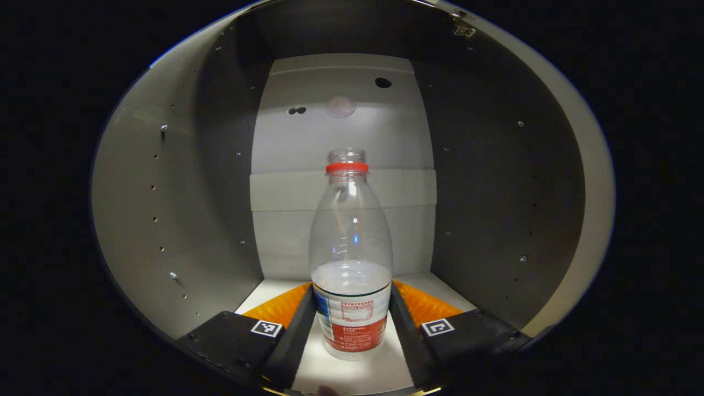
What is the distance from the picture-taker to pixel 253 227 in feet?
0.957

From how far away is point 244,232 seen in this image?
25.8 centimetres

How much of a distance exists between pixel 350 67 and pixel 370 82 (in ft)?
0.241

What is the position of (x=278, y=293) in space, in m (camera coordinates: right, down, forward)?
(-0.134, 0.193, 0.259)

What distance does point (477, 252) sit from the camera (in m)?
0.193

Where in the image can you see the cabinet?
[165,182]

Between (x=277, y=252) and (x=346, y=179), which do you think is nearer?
(x=346, y=179)

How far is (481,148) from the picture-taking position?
0.584 ft

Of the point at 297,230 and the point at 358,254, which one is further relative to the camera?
the point at 297,230

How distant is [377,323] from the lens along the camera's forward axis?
0.096 metres

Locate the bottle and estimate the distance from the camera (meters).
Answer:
(351, 259), 0.099 meters

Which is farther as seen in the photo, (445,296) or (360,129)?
(360,129)

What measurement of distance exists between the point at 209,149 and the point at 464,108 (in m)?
0.365

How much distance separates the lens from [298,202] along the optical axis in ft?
0.957

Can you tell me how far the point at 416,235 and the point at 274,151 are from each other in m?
0.320

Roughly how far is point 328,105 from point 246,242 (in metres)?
0.328

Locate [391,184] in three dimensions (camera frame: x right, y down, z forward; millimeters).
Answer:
(70, -32, 302)

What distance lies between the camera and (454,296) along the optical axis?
0.707ft

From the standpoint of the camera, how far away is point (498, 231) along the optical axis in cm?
15.5
